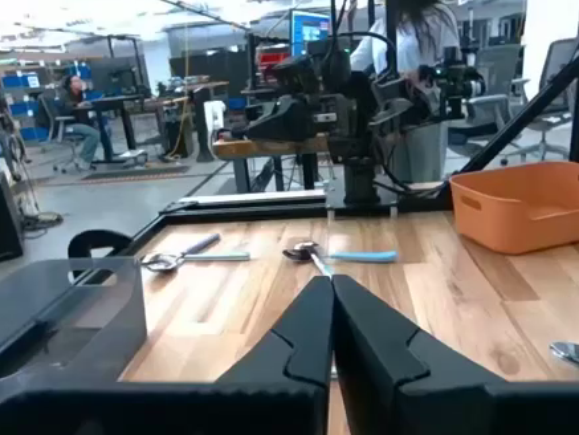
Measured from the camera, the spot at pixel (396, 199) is 74.5cm away.
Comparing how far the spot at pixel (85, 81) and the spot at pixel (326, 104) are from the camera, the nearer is the spot at pixel (326, 104).
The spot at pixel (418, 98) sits 85.7cm from the camera.
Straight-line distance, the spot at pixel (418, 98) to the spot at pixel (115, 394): 90.2cm.
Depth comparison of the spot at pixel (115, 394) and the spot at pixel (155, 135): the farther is the spot at pixel (155, 135).
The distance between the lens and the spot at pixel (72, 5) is 445.0cm.
